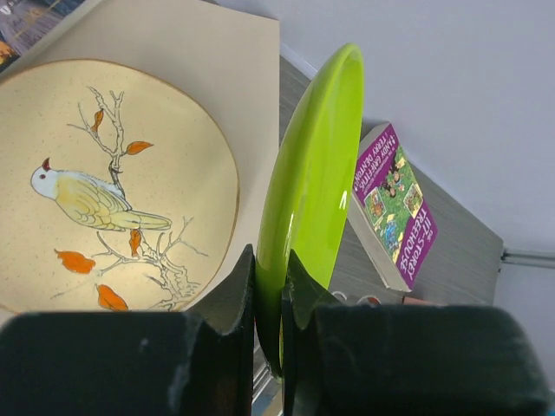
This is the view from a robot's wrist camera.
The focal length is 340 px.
[INFO] the beige mat @ 251,69 depth from viewpoint: 0.334 m.
[INFO] depth difference (the surface at 486,142 farther than the surface at 216,235): 0.120 m.
[INFO] camera proximity the surface at 38,90 vs the surface at 337,143: The surface at 337,143.
